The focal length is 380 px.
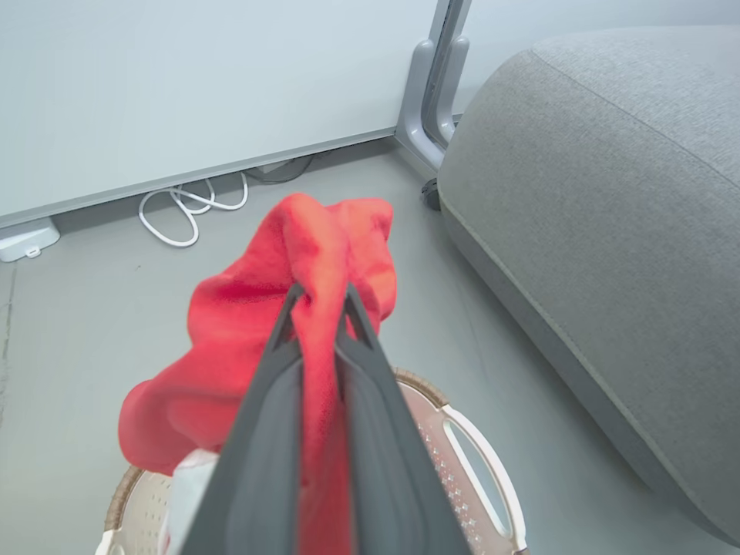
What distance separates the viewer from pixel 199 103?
0.519 m

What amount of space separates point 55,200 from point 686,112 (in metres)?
0.766

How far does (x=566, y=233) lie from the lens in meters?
0.409

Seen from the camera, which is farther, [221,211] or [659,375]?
[221,211]

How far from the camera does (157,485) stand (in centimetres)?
30.0

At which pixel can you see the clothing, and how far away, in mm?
(317, 230), 91 mm

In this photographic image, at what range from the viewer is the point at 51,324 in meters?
0.484

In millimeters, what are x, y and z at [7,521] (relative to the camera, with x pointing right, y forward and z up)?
(-382, 352, -261)

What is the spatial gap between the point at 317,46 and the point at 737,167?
1.674ft

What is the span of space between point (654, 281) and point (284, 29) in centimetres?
53.1

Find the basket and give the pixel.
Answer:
[486, 478]

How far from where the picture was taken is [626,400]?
399 mm

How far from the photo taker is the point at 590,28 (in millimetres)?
803

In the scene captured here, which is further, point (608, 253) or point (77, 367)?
point (77, 367)

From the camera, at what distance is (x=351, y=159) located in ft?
2.621

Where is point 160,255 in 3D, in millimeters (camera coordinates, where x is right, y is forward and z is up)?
(-340, 582, 36)

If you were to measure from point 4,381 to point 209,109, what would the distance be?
18.18 inches

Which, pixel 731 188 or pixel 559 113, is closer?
pixel 731 188

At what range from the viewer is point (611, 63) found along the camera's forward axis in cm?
39.0
